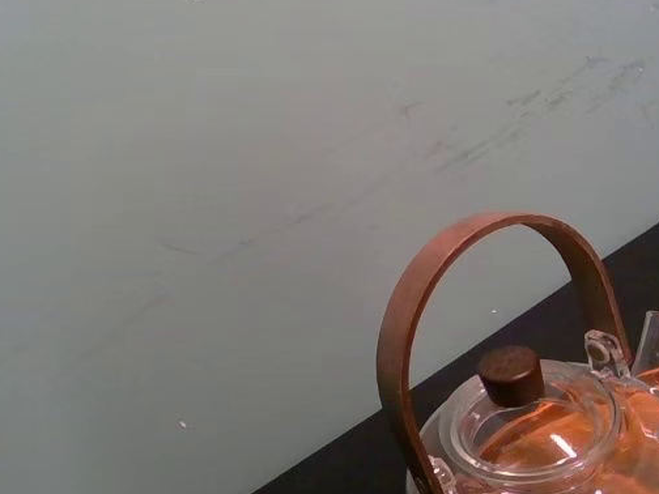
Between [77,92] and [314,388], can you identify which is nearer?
[77,92]

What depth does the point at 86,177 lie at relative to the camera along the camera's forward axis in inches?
14.46

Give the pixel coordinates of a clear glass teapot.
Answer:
(557, 446)

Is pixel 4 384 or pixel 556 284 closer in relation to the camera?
pixel 4 384

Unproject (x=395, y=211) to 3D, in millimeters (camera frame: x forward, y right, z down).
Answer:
(433, 55, -30)

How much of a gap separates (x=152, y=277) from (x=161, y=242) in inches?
1.12

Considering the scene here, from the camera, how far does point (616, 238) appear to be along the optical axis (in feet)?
1.638

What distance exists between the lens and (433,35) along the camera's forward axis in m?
0.407

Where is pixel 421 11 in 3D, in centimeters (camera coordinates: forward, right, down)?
(39.9, 7.2, -18.6)

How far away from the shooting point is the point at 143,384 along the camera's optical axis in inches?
16.30

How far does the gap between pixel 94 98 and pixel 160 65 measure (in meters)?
0.051

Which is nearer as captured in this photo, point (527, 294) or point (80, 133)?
point (80, 133)

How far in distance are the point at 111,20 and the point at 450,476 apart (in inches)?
13.59

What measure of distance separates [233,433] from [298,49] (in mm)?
318

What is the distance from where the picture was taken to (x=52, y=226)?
37.0cm

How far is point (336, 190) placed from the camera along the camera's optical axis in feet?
1.361

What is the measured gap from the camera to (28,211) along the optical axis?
0.364m

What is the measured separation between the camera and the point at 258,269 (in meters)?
0.414
